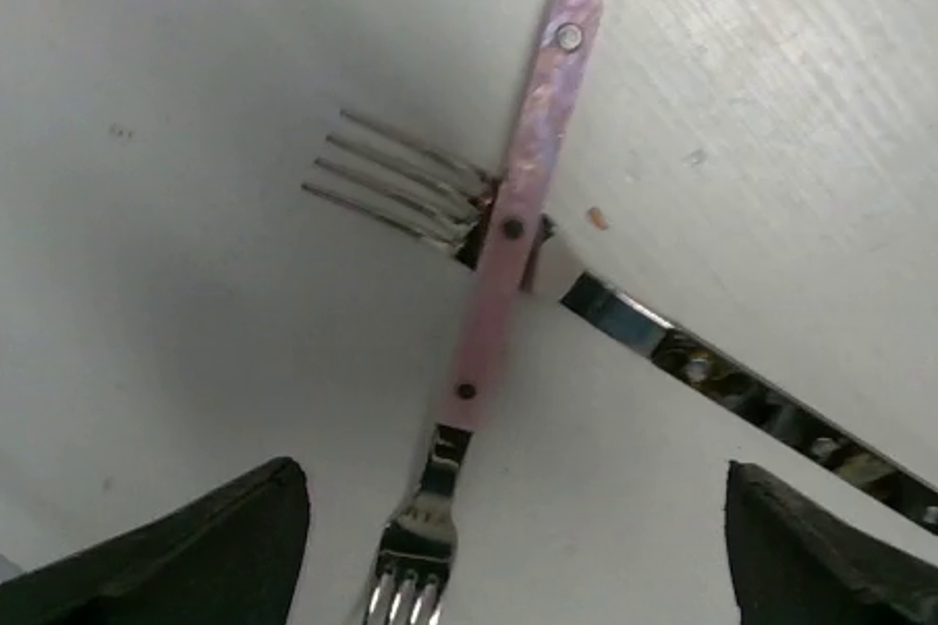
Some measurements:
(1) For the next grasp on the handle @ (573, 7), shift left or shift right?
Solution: The answer is right.
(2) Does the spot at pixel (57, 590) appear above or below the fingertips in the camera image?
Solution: In the camera image, the spot at pixel (57, 590) is below the fingertips.
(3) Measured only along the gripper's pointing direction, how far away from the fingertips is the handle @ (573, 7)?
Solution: Approximately 10.6 cm.
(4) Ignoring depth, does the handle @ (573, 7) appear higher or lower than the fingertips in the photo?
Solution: The handle @ (573, 7) is higher in the photo.
